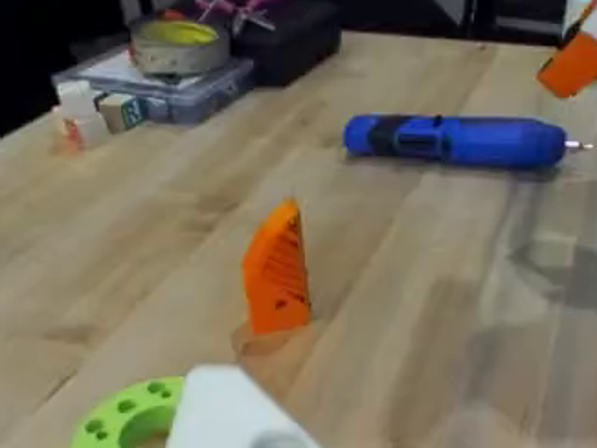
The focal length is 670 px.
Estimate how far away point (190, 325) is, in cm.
45.3
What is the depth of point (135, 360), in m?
0.43
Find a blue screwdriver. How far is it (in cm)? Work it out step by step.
Position in the image: (474, 142)
Opposite edges: (344, 139), (588, 144)
Size in the image = √((588 − 344)² + (144 − 139)²) = 244 px
Real size ≈ 23.8 cm
Distance = focal length × real size / size in the image = 670 × 23.8 / 244 = 65.4 cm
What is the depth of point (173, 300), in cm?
47.8
